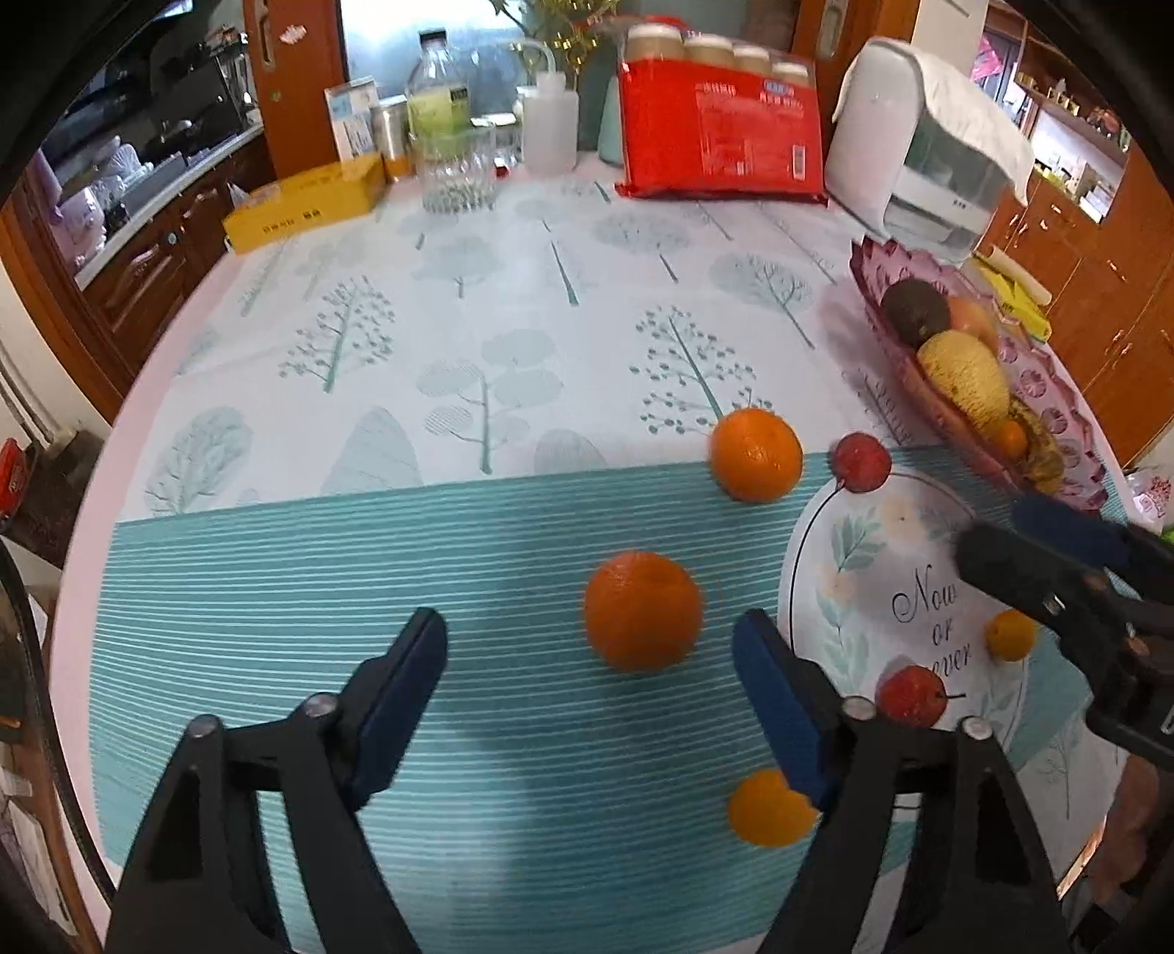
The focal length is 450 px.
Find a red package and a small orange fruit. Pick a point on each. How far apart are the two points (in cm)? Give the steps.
Red package: at (703, 127), depth ≈ 32.2 cm
Small orange fruit: at (642, 604), depth ≈ 14.7 cm
Offset in the image plane ≈ 41.3 cm
Depth offset = 32.2 − 14.7 = 17.5 cm
Distance = √(offset in the image plane² + depth offset²) = √(41.3² + 17.5²) = 44.9 cm
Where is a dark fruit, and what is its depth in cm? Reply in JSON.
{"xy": [862, 465], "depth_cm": 20.0}
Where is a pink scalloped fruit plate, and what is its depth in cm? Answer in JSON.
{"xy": [878, 266], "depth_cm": 26.4}
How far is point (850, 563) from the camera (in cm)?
19.8
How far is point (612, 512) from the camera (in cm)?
20.6
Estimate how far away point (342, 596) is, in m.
0.178
